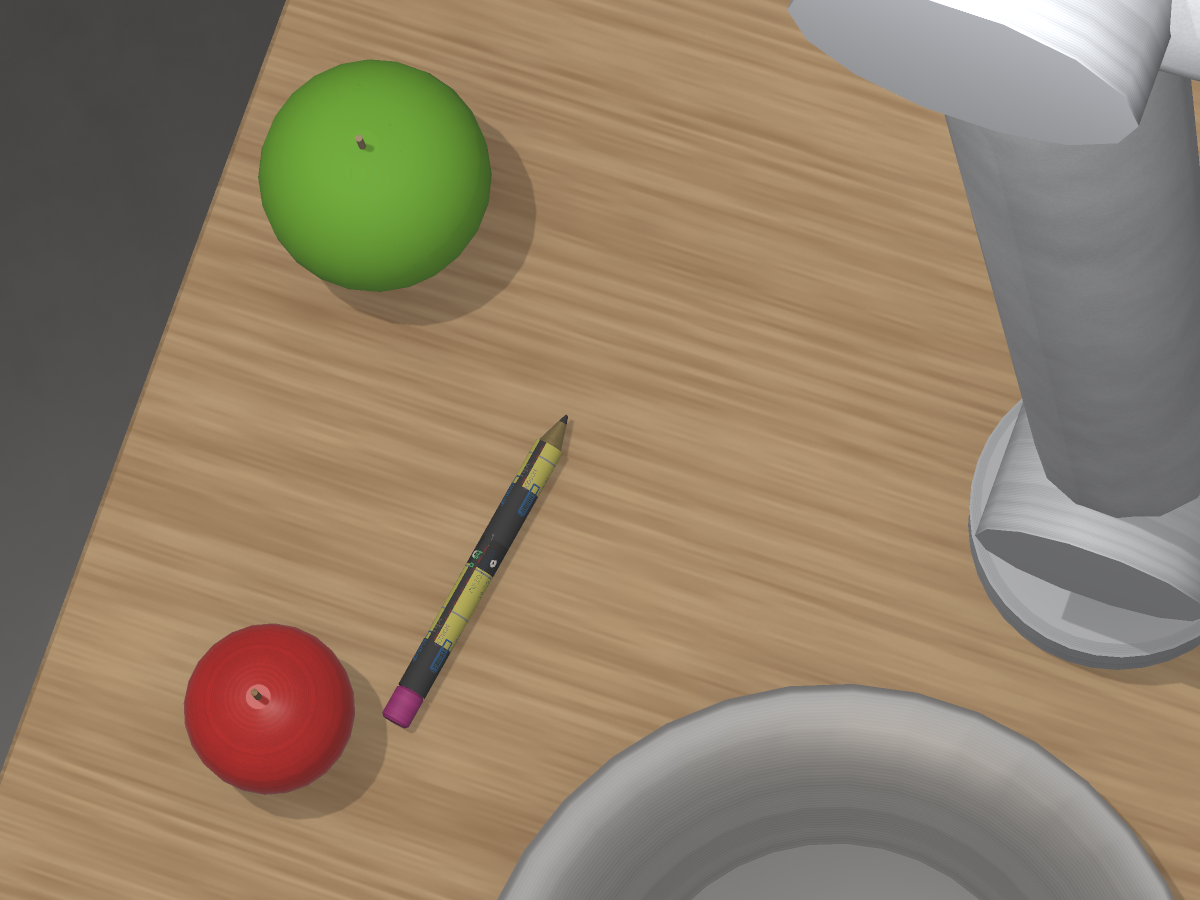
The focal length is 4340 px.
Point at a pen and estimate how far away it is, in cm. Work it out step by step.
Pixel: (475, 577)
Edges: (394, 722), (566, 415)
Span in the image = √((566 - 394)² + (722 - 415)²) = 352 px
True span ≈ 12.6 cm
Distance = focal length × true span / span in the image = 4340 × 12.6 / 352 = 155.4 cm
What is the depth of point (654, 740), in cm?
151.9
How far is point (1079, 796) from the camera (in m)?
1.506
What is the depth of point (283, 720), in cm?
149.3
